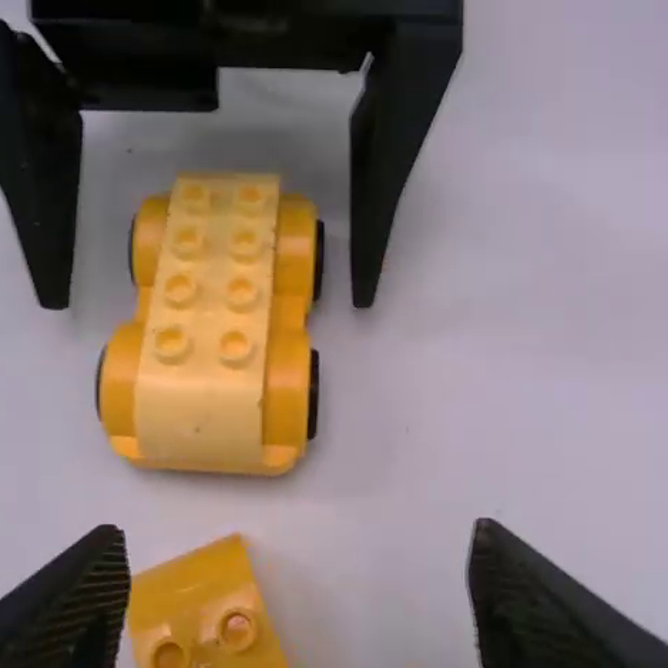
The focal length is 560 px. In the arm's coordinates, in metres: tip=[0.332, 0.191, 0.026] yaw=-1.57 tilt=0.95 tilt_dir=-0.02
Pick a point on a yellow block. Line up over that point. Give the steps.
Yellow block: at (201, 617)
Going straight down, the gripper lands at: (288, 589)
Offset right in the image: about -0.020 m
Offset up in the image: about -0.008 m
Image right, in the arm's axes = (cos(yaw), sin(yaw)) = (cos(-1.57), sin(-1.57)) = (0.001, -1.000)
Image up, in the arm's axes = (-sin(yaw), cos(yaw)) = (1.000, 0.001)
Move = offset right * image right + offset up * image up = -0.020 * (0.001, -1.000) + (-0.008) * (1.000, 0.001) = (-0.008, 0.020) m
Target = tip + move = (0.332, 0.191) + (-0.008, 0.020) = (0.324, 0.211) m
Length of the move = sqrt((-0.008)^2 + 0.020^2) = 0.022 m
Lined up already (within 0.02 m)? 0.022 >= 0.02, so no
